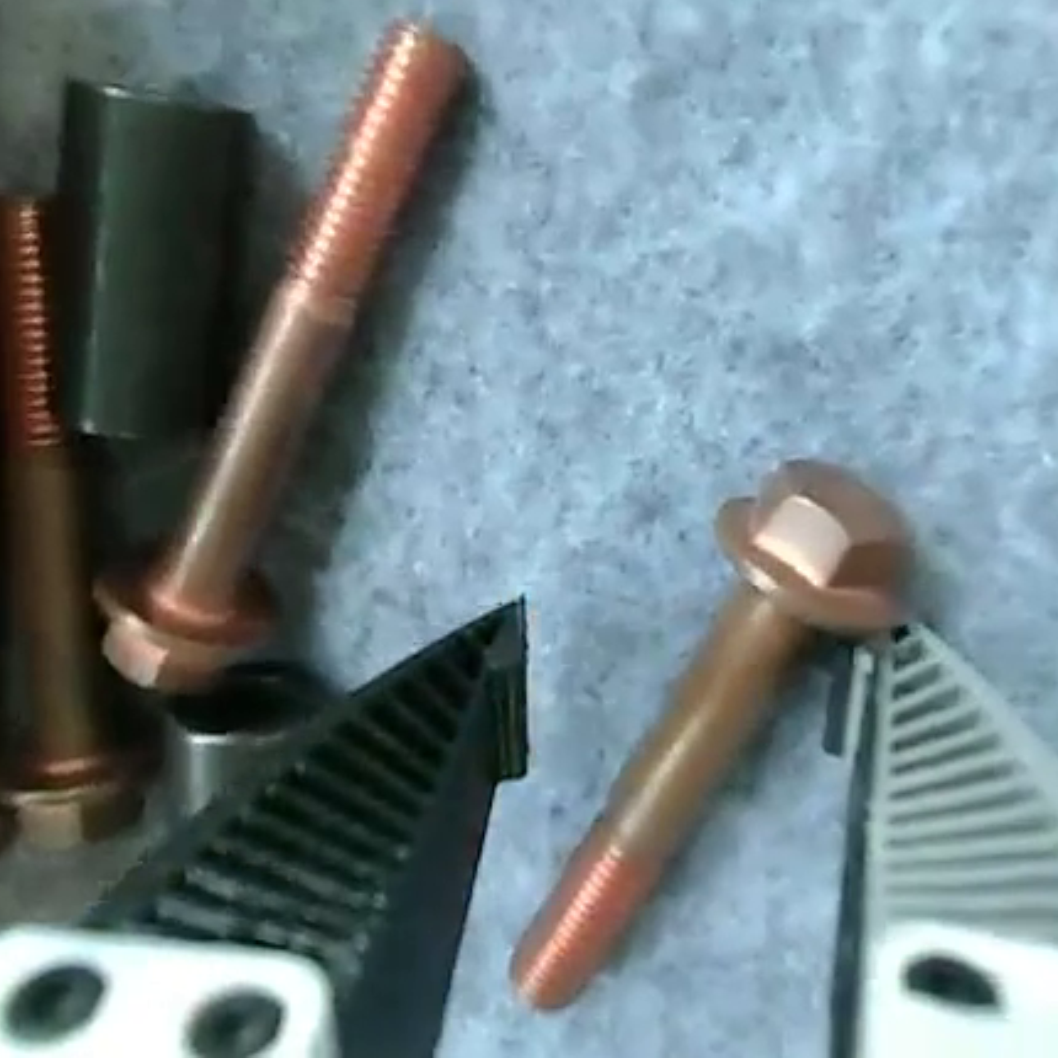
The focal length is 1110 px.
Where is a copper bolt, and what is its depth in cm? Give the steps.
Pixel: (195, 608)
Edge pixels: (142, 684), (467, 62)
Size in pixels = sqrt((467 - 142)^2 + (684 - 62)^2) = 702 px
Actual size: about 7.1 cm
Distance from the camera = focal length * actual size / size in pixels = 1110 * 7.1 / 702 = 11.2 cm
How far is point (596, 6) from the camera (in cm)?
10.1
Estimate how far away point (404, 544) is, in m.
0.120
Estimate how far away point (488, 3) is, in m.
0.102
